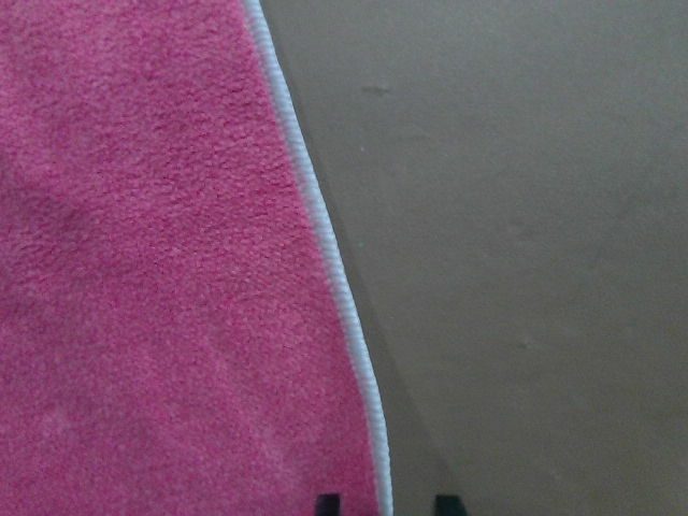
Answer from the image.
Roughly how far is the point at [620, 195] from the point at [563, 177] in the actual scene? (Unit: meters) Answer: 0.017 m
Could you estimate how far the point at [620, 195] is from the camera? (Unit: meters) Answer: 0.150 m
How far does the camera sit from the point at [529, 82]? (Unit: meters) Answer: 0.154 m
